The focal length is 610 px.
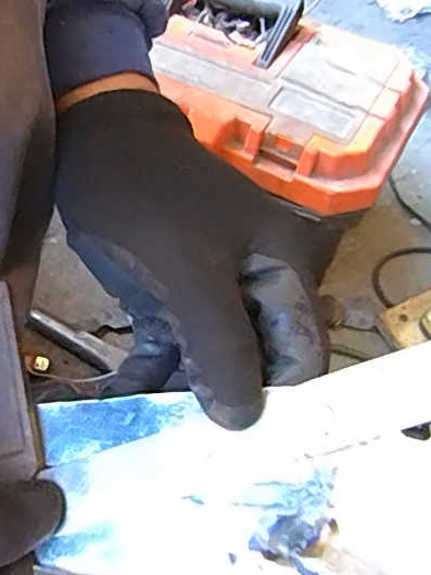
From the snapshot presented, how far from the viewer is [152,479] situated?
0.24 m

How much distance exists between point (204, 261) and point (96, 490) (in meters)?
0.10

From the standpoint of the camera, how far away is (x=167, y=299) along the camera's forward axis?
22.4cm

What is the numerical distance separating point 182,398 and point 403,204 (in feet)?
1.79

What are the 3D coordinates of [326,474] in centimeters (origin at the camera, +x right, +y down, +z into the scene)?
(3.9, 6.6, 23.1)

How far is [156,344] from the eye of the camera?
11.11 inches

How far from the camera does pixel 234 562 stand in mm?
226

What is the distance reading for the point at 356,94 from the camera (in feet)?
1.71

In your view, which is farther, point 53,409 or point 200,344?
point 53,409

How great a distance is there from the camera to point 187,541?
0.23m

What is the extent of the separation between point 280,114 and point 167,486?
354 mm

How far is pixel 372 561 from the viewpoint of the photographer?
217mm

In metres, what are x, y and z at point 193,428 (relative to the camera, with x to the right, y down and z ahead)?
(-0.010, 0.055, 0.246)

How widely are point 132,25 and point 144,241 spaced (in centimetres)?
11.0

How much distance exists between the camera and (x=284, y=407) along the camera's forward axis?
0.24 meters

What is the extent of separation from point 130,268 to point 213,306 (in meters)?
0.03

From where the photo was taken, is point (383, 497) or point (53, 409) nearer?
point (383, 497)

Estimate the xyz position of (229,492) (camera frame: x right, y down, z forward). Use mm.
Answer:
(4, 75, 235)

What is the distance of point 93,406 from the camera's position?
26.0cm

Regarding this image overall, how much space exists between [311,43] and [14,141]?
1.353 ft
